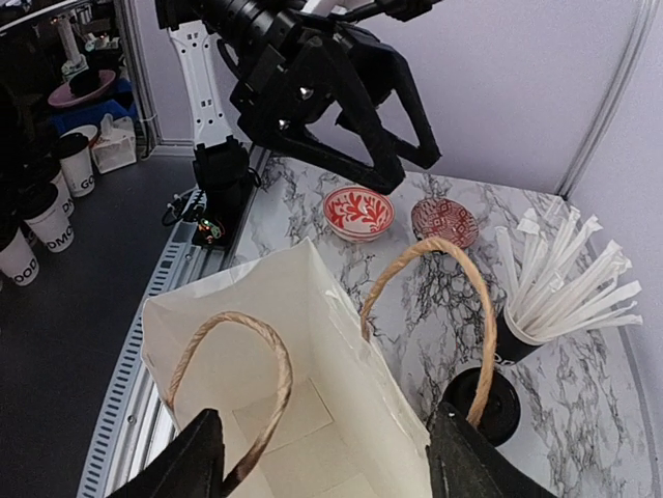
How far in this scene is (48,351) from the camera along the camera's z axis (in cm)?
42.3

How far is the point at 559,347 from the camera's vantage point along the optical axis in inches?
18.62

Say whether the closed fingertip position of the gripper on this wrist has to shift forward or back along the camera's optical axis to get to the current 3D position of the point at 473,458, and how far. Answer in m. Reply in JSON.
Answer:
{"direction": "back", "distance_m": 0.030}

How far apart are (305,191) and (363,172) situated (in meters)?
0.518

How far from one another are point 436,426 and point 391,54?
21.1 centimetres

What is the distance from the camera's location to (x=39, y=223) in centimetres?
48.5

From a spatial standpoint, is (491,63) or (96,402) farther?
(491,63)

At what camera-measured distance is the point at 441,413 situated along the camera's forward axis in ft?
0.284

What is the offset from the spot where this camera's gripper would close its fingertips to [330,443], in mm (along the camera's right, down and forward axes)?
(8, 183, 290)

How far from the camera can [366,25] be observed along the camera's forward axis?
1.862 ft

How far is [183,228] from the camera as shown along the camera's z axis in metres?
0.604

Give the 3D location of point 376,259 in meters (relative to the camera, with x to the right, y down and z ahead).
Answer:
(0.087, 0.021, 0.577)

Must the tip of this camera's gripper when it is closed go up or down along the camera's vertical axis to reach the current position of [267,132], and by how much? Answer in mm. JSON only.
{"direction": "up", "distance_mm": 110}

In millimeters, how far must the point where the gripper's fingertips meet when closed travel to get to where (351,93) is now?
133

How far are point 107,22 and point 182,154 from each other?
42.6cm

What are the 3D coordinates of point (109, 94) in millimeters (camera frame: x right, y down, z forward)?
(-548, -388, 746)

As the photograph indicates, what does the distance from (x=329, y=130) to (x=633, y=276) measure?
0.701 metres

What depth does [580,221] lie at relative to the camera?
701mm

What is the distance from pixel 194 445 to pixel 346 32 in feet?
0.646

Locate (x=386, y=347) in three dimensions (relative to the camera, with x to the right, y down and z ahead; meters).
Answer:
(0.088, 0.138, 0.474)

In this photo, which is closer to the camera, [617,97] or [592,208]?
[617,97]

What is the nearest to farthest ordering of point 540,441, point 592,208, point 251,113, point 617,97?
point 251,113
point 540,441
point 617,97
point 592,208

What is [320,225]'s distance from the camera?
2.038ft

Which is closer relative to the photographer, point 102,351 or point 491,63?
point 102,351

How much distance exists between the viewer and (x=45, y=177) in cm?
50.8

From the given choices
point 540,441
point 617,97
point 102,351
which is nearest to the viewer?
point 540,441

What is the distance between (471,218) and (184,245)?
0.491 metres
